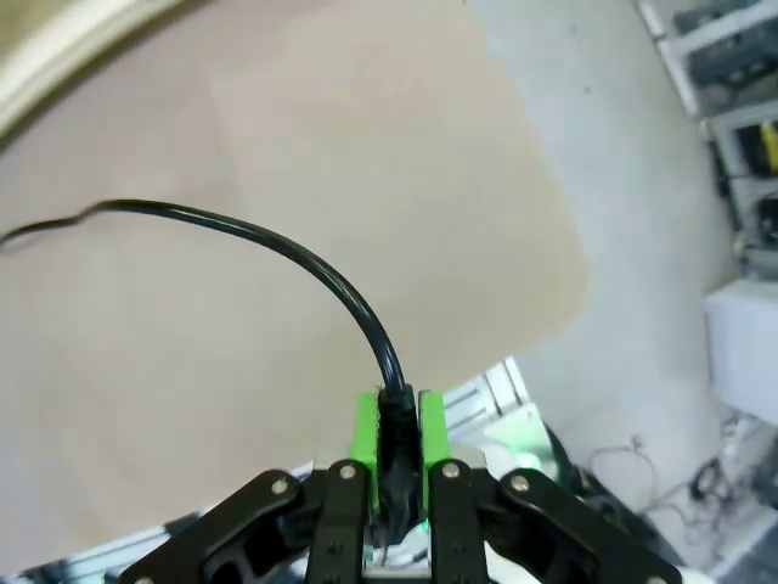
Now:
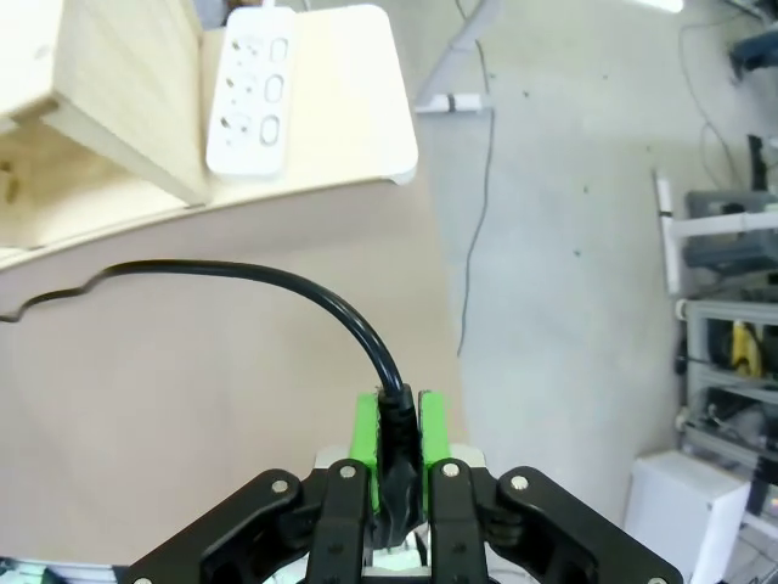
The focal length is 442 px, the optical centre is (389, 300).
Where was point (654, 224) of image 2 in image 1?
[652, 51]
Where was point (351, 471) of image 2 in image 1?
on the gripper
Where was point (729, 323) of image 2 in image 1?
[757, 128]
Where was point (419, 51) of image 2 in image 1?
out of view
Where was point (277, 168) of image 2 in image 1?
out of view
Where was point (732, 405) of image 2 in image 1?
out of view
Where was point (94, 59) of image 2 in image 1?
out of view
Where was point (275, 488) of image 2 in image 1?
on the gripper
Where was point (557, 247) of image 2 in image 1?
[564, 88]
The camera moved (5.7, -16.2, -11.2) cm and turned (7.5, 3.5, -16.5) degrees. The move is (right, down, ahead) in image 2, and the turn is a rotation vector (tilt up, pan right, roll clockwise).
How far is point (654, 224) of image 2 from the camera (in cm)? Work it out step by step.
Same point in image 1: (652, 51)
Lens distortion: too large to triangulate
Depth ≈ 157.9 cm
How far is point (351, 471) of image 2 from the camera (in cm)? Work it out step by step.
Same point in image 1: it moves with the camera, so can't triangulate
Depth ≈ 10.5 cm
